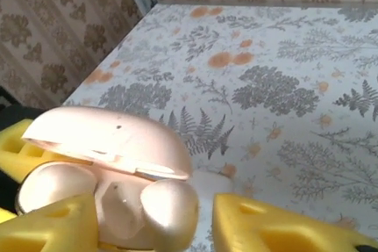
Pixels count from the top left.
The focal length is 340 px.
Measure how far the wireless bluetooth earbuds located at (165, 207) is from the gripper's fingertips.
Approximately 0.9 cm

